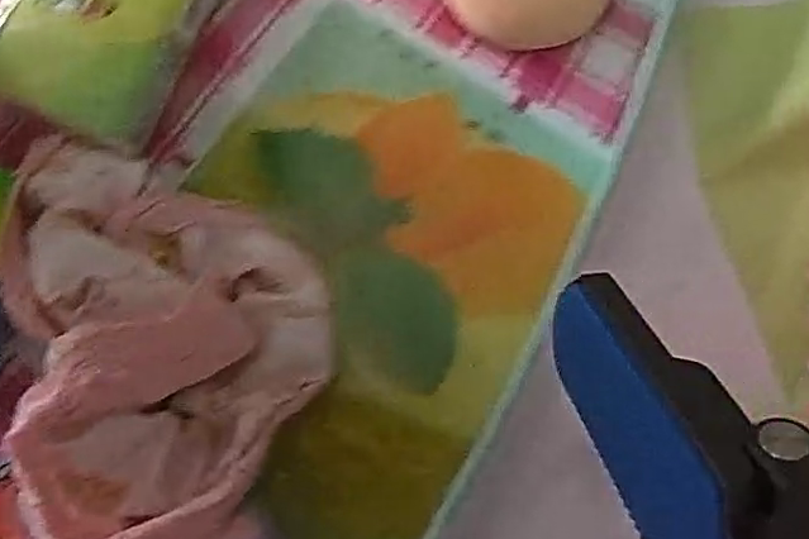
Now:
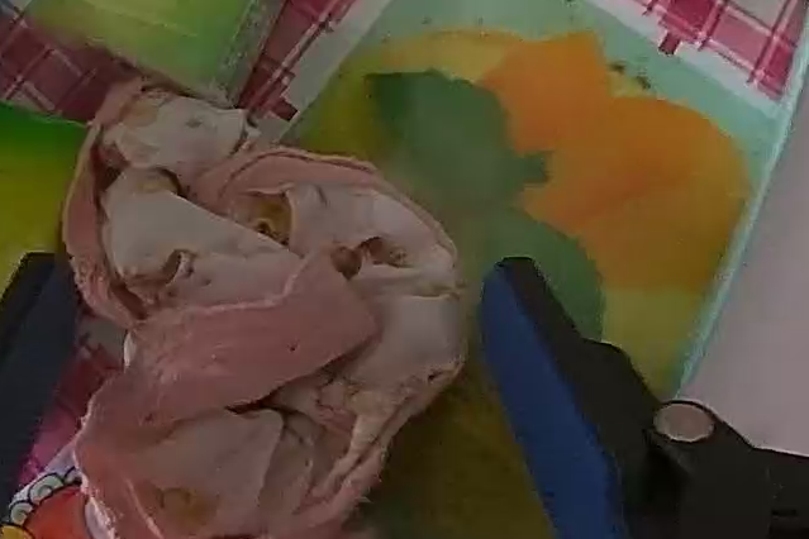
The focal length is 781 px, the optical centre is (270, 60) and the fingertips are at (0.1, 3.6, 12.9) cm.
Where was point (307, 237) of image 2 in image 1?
[196, 268]
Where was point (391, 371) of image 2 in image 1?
[270, 379]
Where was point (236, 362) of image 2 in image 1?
[138, 370]
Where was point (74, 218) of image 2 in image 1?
[3, 251]
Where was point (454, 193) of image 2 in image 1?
[326, 231]
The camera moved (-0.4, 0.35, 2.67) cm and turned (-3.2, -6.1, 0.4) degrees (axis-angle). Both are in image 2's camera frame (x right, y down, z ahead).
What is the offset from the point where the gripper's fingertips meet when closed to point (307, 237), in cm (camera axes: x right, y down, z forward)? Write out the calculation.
In image 1: (196, 268)
Lens distortion: too large to triangulate
Depth by eye: about 12.6 cm
Right of the camera = (x - centre x) * depth / focal length = (307 - 270) * 12.6 / 781 = 0.6 cm
Down from the camera = (y - centre y) * depth / focal length = (237 - 60) * 12.6 / 781 = 2.9 cm
Offset = (right, down, depth) - fingertips = (0.6, 2.9, 12.6) - (0.1, 3.6, 12.9) = (0.5, -0.7, -0.3) cm
Would closing now pinch that exact spot? yes
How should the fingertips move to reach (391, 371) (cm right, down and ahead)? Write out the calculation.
In image 1: (270, 379)
Lens distortion: large, but it has little effect on this depth
With the camera's turn undone = (270, 379) rotated by (3.2, 6.1, -0.4) degrees = (355, 331)
Disparity in y = 331 - 371 = -40 px
Pixels from centre = 331 - 60 = 271 px
Depth = (focal length * move down - pixels from centre * move ahead) / disparity = (781 * 0.35 - 271 * 2.67) / (-40) = (273.35 - 723.57) / (-40) = -450.22 / (-40) = 11.3 cm
Right of the camera: about 1.9 cm
Down from the camera: about 4.8 cm
Offset = (right, down, depth) - fingertips = (1.9, 4.8, 11.3) - (0.1, 3.6, 12.9) = (1.8, 1.2, -1.6) cm
Would closing now pinch that exact spot? yes
